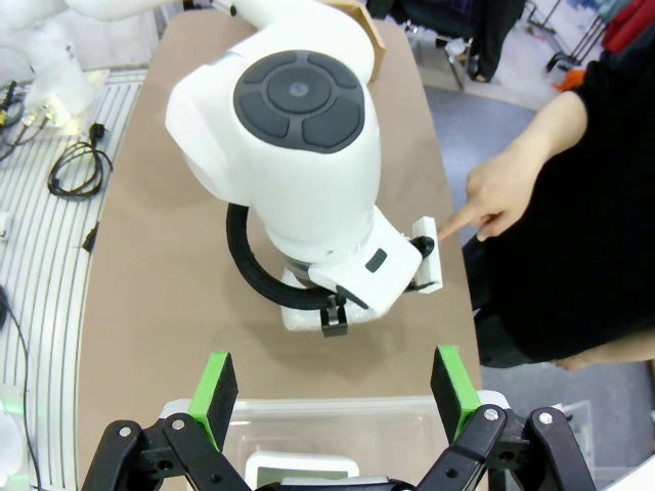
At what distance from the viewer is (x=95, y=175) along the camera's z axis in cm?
68.5

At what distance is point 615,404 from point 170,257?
87.35 inches

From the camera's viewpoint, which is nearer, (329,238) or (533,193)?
(329,238)

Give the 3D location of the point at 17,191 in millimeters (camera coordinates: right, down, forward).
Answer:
(-730, -145, 651)

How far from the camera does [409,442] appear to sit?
47.2 centimetres

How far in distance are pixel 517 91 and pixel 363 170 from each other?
9.011ft

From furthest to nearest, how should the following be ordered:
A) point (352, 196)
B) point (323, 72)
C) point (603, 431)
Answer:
point (603, 431) → point (352, 196) → point (323, 72)

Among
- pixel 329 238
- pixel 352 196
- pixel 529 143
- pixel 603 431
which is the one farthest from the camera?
pixel 603 431

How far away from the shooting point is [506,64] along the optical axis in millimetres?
2427

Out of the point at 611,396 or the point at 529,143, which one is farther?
the point at 611,396

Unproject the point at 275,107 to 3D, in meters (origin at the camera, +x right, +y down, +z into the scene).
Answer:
(-0.026, -0.073, 0.176)

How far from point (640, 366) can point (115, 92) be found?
9.129 feet

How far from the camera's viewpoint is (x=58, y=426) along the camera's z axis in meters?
0.50

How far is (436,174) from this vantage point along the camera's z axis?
0.66 meters

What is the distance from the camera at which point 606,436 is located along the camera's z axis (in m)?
1.42

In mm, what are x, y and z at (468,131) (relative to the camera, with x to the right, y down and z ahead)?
(816, -712, 1999)

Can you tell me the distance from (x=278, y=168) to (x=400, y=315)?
1.317ft

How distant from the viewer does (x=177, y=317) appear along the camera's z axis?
1.605 ft

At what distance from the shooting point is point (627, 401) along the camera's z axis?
1.51m

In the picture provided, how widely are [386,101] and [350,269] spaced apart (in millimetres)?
542

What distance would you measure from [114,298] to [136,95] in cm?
57.9

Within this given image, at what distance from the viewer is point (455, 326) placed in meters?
0.55

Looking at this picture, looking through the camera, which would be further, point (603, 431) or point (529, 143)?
point (603, 431)
